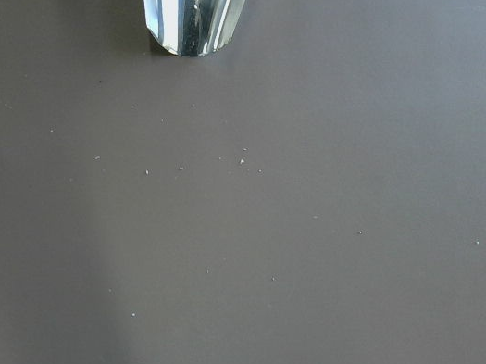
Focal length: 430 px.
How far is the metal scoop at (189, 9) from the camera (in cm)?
33.3
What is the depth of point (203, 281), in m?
0.367
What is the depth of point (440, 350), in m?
0.385
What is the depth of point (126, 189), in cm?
35.8
